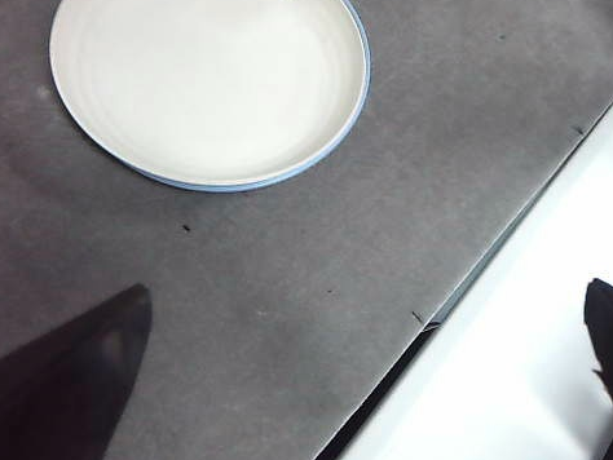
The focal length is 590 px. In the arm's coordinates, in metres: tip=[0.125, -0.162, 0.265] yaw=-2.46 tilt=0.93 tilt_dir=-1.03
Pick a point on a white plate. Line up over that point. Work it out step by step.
White plate: at (219, 82)
Going straight down, the gripper lands at: (287, 442)
Offset right in the image ≈ -0.067 m
Offset up in the image ≈ 0.231 m
Image right, in the arm's axes = (cos(yaw), sin(yaw)) = (cos(-2.46), sin(-2.46)) = (-0.777, -0.630)
Image up, in the arm's axes = (-sin(yaw), cos(yaw)) = (0.630, -0.777)
Move = offset right * image right + offset up * image up = -0.067 * (-0.777, -0.630) + 0.231 * (0.630, -0.777) = (0.198, -0.137) m
Target = tip + move = (0.125, -0.162) + (0.198, -0.137) = (0.323, -0.299) m
Distance to move = sqrt(0.198^2 + (-0.137)^2) = 0.241 m
Lined up already (within 0.02 m)? 0.241 >= 0.02, so no
